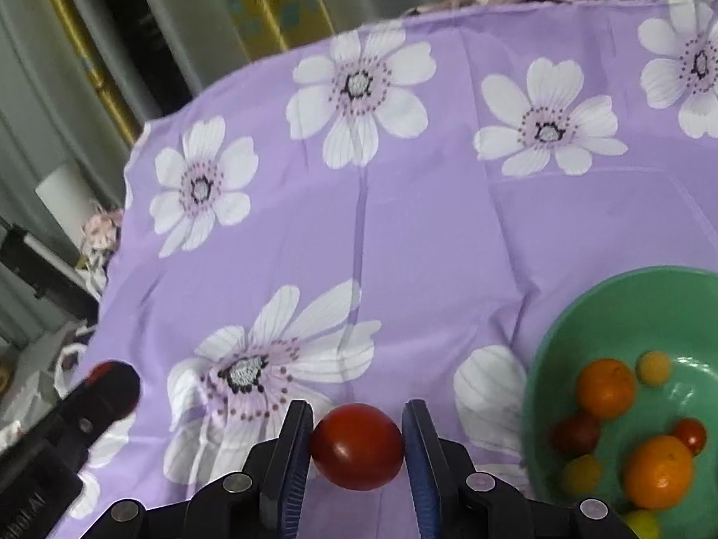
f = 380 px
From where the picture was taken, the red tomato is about 10.8 cm away.
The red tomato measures 2.9 cm across.
